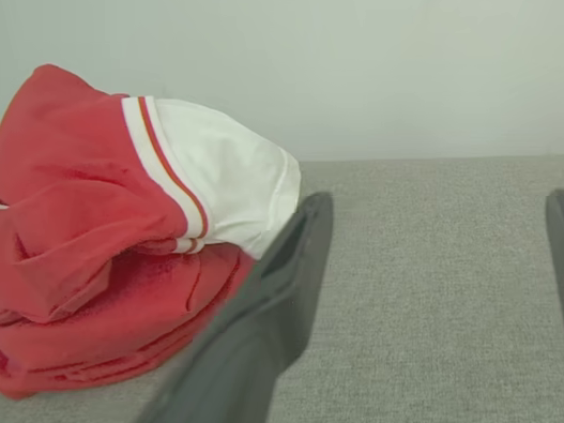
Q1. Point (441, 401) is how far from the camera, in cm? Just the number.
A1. 24.0

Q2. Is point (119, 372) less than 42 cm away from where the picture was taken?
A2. Yes

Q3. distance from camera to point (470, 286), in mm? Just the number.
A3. 295

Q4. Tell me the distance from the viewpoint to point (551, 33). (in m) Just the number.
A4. 0.523

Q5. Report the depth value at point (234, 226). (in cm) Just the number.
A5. 30.9

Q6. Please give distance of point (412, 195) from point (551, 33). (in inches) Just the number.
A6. 11.7

